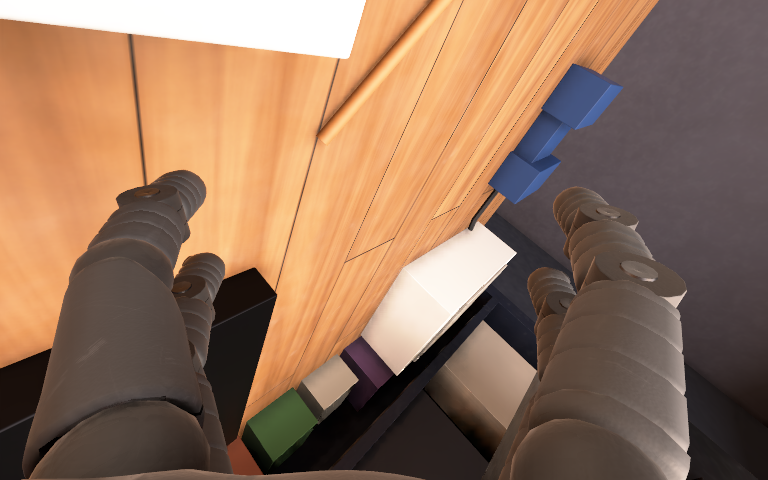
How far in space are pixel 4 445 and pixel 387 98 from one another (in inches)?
13.67

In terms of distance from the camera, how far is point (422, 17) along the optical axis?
0.804ft

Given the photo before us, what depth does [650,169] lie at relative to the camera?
6.305ft

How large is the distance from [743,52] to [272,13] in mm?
2429

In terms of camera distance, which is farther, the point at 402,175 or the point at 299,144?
the point at 402,175

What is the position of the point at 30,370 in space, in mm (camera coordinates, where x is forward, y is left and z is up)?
(207, 221, -82)

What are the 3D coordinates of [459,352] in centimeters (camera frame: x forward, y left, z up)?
(105.4, -24.1, -35.9)

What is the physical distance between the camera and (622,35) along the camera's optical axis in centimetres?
73.2

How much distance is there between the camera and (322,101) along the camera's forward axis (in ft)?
0.790

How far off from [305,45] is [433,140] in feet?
1.069

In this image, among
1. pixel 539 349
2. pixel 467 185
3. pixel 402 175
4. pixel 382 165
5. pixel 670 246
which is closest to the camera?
pixel 539 349

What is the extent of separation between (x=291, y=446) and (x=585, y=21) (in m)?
0.955

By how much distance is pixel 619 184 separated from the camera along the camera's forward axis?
2.038m

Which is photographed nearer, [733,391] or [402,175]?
[402,175]

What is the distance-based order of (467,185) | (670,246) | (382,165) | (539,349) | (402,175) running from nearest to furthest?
(539,349), (382,165), (402,175), (467,185), (670,246)

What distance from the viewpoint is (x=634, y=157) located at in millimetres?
1951

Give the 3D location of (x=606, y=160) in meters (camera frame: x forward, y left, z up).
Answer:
(2.042, -1.375, 0.491)

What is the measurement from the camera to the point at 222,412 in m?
0.428

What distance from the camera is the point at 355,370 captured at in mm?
910

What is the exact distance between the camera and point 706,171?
177.6 cm

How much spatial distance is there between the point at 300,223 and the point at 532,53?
0.390 m

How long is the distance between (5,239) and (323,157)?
7.66 inches

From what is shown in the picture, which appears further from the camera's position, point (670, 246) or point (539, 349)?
point (670, 246)
